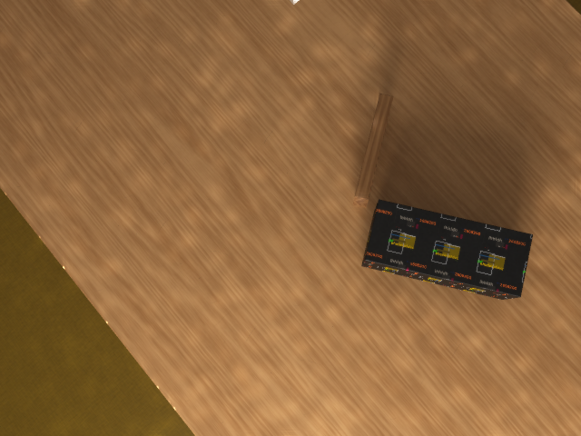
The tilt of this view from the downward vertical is 10 deg.
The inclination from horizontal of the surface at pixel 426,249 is 0 deg.
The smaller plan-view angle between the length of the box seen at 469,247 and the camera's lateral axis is 14 deg.
